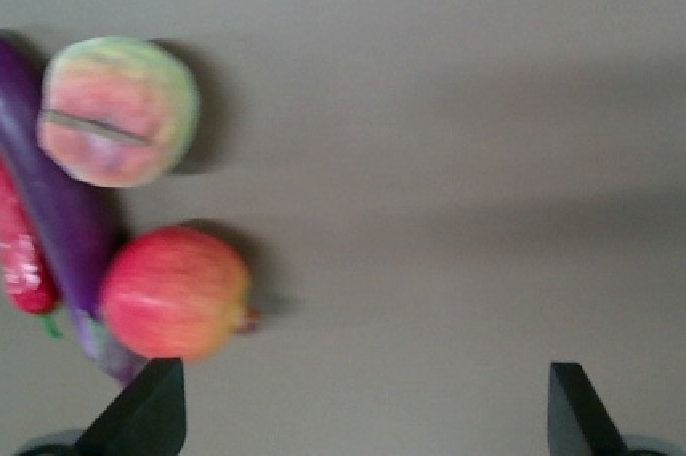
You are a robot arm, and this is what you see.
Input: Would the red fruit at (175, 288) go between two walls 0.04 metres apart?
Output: No.
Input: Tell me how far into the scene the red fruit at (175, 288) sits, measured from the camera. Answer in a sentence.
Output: The camera is separated from the red fruit at (175, 288) by 0.330 metres.
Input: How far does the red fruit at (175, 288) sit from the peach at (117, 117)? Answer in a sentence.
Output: Measured in 3D, the distance from the peach at (117, 117) to the red fruit at (175, 288) is 0.095 metres.
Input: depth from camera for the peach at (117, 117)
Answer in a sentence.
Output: From the viewpoint of this photo, the peach at (117, 117) is 0.307 metres away.
